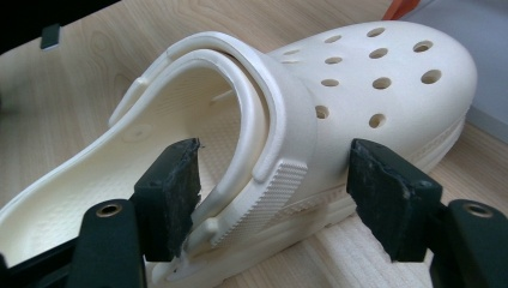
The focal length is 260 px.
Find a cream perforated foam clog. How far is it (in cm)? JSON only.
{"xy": [373, 81], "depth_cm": 9.8}
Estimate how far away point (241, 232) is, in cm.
8.5
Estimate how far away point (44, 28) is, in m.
0.321
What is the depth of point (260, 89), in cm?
8.2
